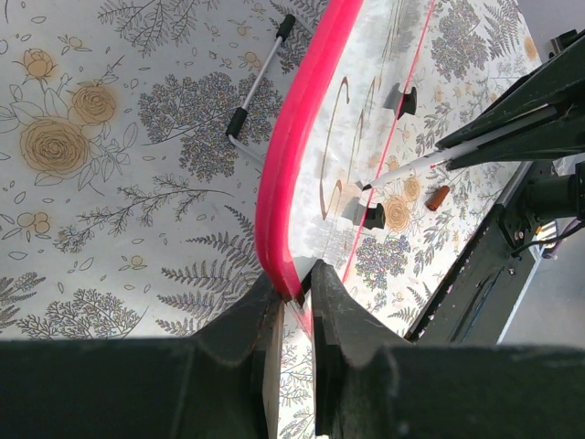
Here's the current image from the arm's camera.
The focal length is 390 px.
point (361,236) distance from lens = 40.7 cm
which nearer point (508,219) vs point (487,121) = point (487,121)
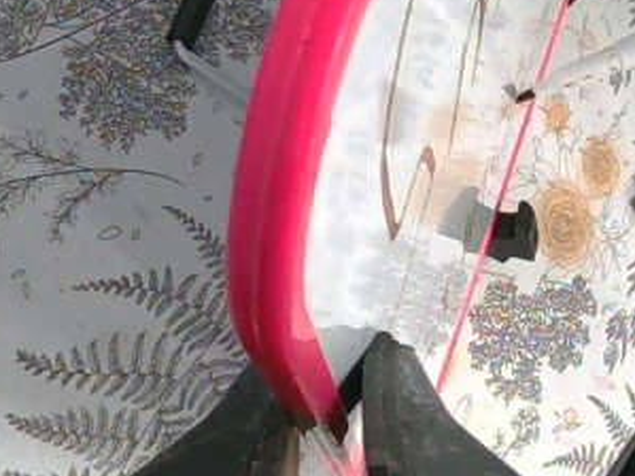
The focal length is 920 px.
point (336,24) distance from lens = 7.1 cm
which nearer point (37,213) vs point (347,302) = point (347,302)
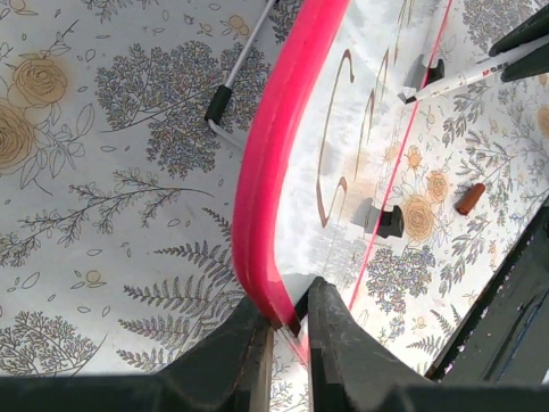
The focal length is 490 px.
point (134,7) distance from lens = 32.1 cm
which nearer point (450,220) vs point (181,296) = point (181,296)
